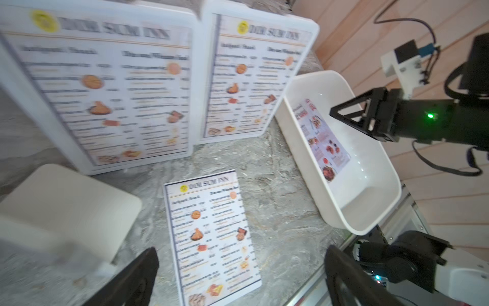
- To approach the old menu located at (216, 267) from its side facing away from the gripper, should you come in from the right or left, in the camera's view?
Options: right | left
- left
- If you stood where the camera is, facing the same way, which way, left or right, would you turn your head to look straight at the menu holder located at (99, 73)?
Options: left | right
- left
